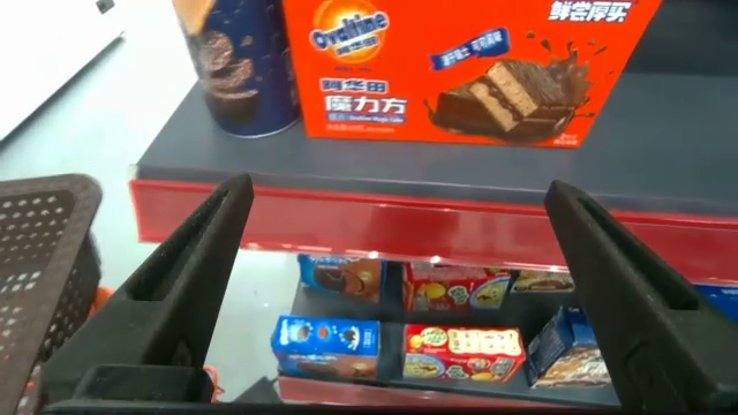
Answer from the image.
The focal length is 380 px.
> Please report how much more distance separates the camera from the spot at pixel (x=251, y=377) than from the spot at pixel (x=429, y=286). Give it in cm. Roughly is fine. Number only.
44
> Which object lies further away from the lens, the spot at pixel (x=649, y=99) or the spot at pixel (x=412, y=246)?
spot at pixel (x=649, y=99)
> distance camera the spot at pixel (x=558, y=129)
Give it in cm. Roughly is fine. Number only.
23
